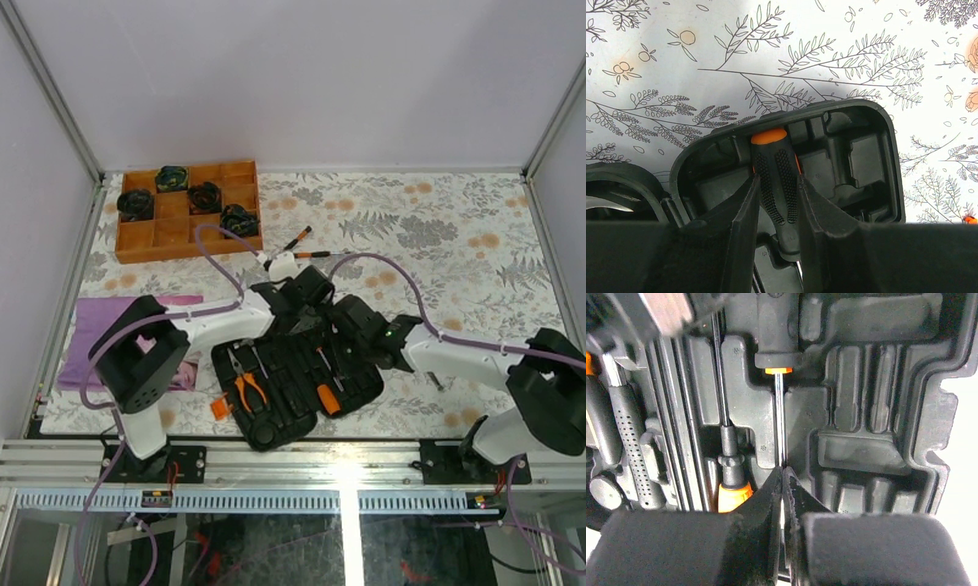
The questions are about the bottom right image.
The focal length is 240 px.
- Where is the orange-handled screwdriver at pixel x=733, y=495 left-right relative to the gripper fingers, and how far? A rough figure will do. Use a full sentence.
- Taken left-right from the claw, the orange-handled screwdriver at pixel x=733, y=495 is located 3cm to the left.
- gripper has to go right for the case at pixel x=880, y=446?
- Yep
